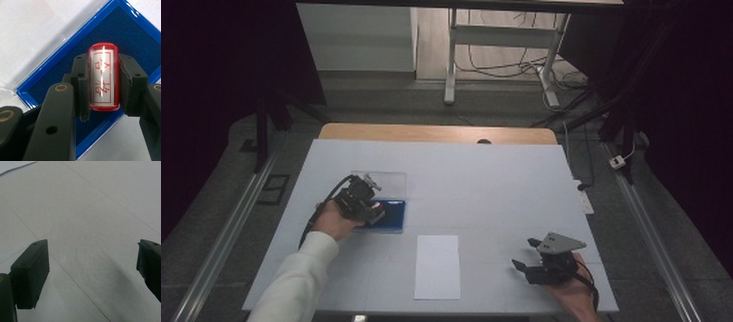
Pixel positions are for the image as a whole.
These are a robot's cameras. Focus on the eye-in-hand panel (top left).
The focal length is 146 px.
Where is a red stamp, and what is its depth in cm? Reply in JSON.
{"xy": [103, 76], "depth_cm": 10.1}
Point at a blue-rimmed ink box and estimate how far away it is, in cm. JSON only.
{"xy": [152, 43], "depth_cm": 13.0}
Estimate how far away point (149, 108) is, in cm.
7.8
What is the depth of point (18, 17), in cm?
15.4
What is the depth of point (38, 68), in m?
0.131
